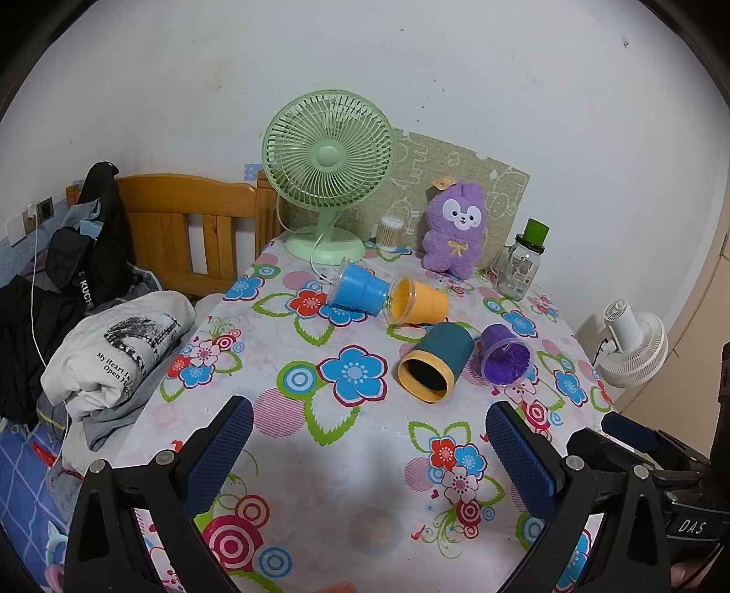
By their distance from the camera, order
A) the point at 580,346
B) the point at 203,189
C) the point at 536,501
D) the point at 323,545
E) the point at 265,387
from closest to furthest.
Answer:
1. the point at 536,501
2. the point at 323,545
3. the point at 265,387
4. the point at 580,346
5. the point at 203,189

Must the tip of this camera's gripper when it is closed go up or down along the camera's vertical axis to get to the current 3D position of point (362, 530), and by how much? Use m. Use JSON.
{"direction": "down", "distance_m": 0.145}

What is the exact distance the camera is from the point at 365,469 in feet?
0.782

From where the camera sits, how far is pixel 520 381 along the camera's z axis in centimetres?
37.1

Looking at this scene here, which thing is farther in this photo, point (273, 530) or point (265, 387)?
point (265, 387)

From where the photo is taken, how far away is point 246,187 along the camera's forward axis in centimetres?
56.8

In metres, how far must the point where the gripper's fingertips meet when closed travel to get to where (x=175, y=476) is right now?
0.092

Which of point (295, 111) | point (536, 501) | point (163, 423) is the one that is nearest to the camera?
point (536, 501)

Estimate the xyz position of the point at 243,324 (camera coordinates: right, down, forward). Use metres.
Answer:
(-0.170, 0.009, 0.361)

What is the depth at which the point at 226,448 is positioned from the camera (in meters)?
0.082

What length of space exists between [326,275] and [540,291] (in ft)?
1.910

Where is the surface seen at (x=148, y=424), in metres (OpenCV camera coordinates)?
(-0.225, 0.110, 0.208)

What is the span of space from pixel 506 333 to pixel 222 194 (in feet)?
2.211

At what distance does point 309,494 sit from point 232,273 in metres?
0.670

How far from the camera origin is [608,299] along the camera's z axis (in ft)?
2.346

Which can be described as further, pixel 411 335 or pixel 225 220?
pixel 225 220

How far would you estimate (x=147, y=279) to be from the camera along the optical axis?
2.265 feet

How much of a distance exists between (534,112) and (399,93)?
329mm

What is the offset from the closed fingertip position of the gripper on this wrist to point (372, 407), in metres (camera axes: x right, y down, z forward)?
(0.006, 0.063, 0.169)

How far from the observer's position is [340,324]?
0.402 meters

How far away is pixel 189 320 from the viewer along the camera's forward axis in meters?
0.547

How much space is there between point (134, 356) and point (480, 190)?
2.545 feet

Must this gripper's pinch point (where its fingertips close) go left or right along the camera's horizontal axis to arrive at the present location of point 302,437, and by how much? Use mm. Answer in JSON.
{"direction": "left", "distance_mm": 64}

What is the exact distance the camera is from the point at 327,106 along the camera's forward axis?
1.108ft

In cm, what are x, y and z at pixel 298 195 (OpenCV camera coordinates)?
(-11.6, -20.6, 43.0)

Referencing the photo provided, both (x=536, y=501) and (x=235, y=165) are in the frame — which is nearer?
(x=536, y=501)

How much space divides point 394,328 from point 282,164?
317 mm
